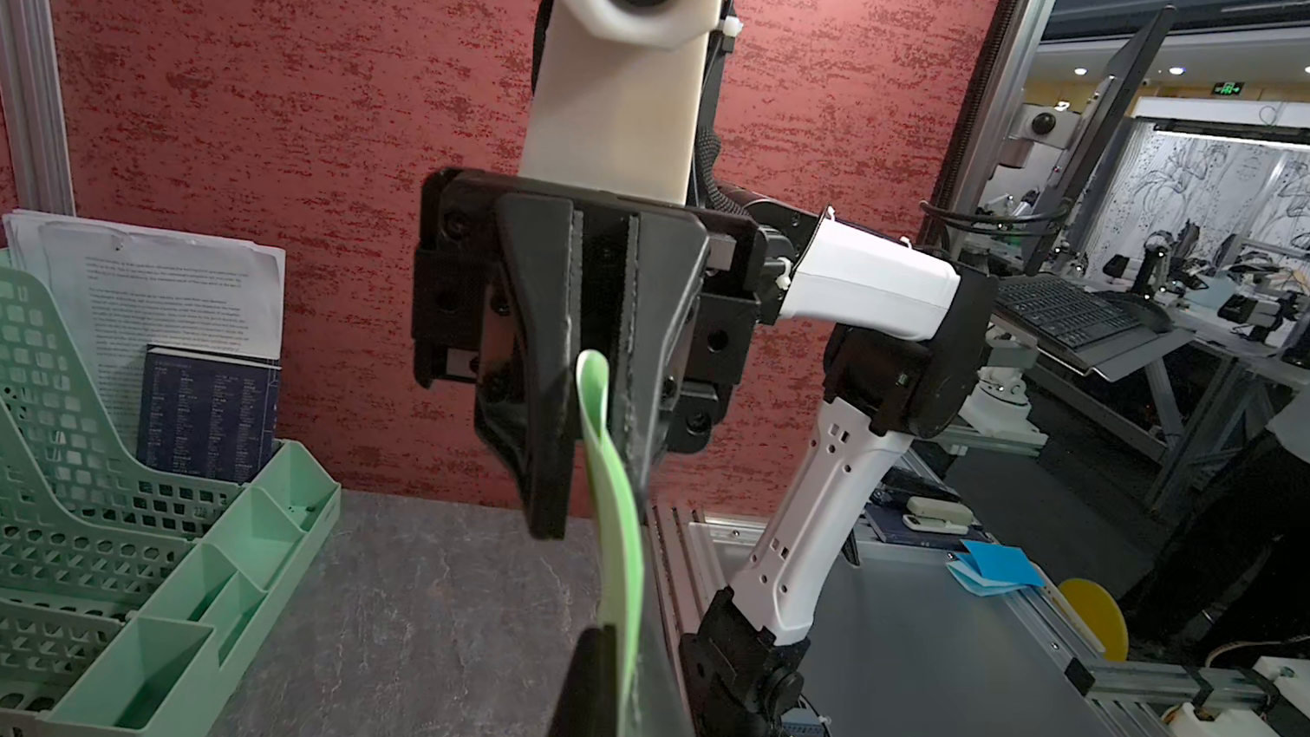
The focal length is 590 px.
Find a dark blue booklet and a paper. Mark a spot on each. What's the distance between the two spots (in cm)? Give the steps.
Dark blue booklet: pixel (211, 396), depth ≈ 63.1 cm
Paper: pixel (141, 288), depth ≈ 61.4 cm
Difference across the image ≈ 12.5 cm
Depth difference = 63.1 - 61.4 = 1.7 cm
Distance = √(difference across the image² + depth difference²) = √(12.5² + 1.7²) = 12.6 cm
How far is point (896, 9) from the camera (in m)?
0.657
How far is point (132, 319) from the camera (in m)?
0.621
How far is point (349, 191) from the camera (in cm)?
66.9
